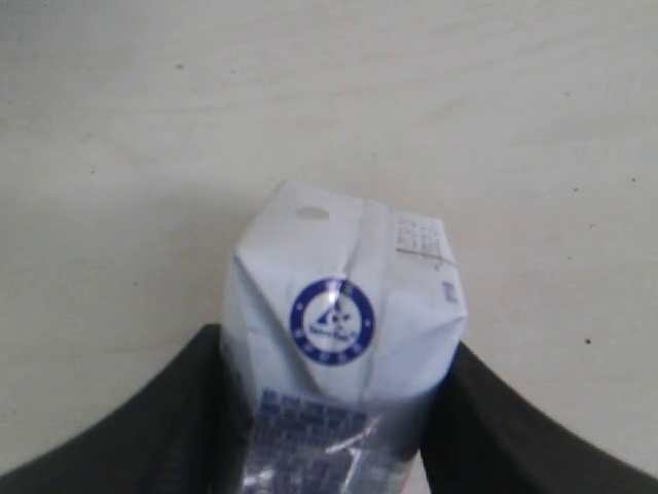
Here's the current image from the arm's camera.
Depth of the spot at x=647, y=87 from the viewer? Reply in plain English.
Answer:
In this image, the depth of the spot at x=647, y=87 is roughly 12.0 cm.
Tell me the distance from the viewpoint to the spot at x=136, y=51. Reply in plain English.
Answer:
The spot at x=136, y=51 is at a depth of 14.6 cm.
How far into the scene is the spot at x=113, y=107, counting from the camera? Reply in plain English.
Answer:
Seen from the camera, the spot at x=113, y=107 lies at a depth of 15.2 cm.
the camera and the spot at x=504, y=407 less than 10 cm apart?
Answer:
Yes.
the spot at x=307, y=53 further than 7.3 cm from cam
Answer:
Yes.
